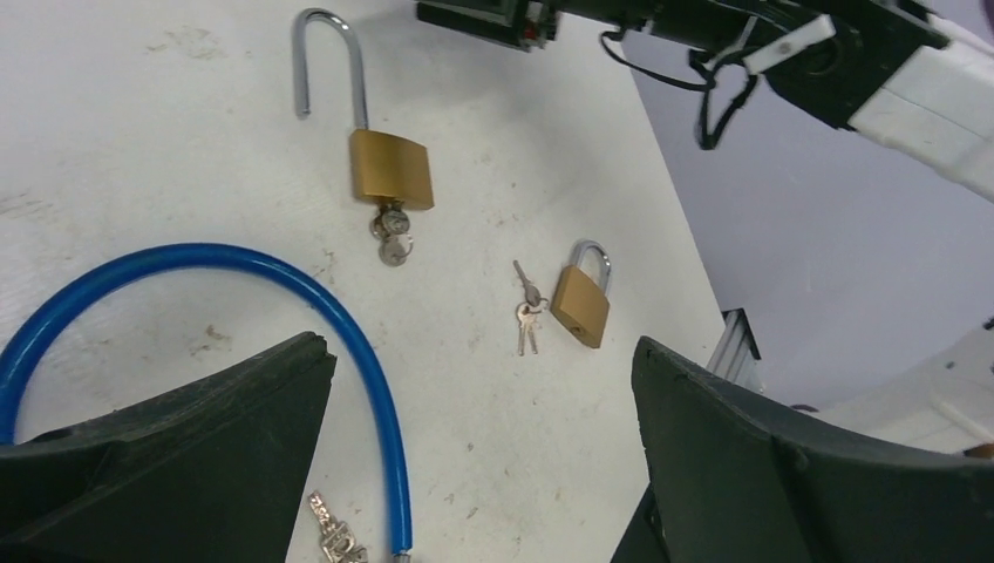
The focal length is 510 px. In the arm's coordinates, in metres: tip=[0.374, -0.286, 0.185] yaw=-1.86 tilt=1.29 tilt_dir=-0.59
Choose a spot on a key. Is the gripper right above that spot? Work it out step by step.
Key: pixel (532, 298)
Spot straight below the gripper: (253, 382)
Offset right in the picture ~ 0.220 m
Offset up in the picture ~ 0.087 m
Picture right, in the arm's axes = (cos(yaw), sin(yaw)) = (cos(-1.86), sin(-1.86)) = (-0.285, -0.958)
Picture up, in the arm's axes = (-sin(yaw), cos(yaw)) = (0.958, -0.285)
Move = offset right * picture right + offset up * picture up = 0.220 * (-0.285, -0.958) + 0.087 * (0.958, -0.285) = (0.021, -0.236) m
New position = tip + move = (0.374, -0.286) + (0.021, -0.236) = (0.395, -0.522) m
Length of the move = sqrt(0.021**2 + (-0.236)**2) = 0.237 m
Lined up (within 0.02 m)? 0.237 >= 0.02, so no
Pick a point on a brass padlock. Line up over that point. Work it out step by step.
Brass padlock: pixel (581, 305)
Spot straight below the gripper: (253, 382)
Offset right in the picture ~ 0.270 m
Offset up in the picture ~ 0.088 m
Picture right, in the arm's axes = (cos(yaw), sin(yaw)) = (cos(-1.86), sin(-1.86)) = (-0.285, -0.958)
Picture up, in the arm's axes = (-sin(yaw), cos(yaw)) = (0.958, -0.285)
Move = offset right * picture right + offset up * picture up = 0.270 * (-0.285, -0.958) + 0.088 * (0.958, -0.285) = (0.007, -0.284) m
New position = tip + move = (0.374, -0.286) + (0.007, -0.284) = (0.381, -0.570) m
Length of the move = sqrt(0.007**2 + (-0.284)**2) = 0.284 m
Lined up already (within 0.02 m)? 0.284 >= 0.02, so no
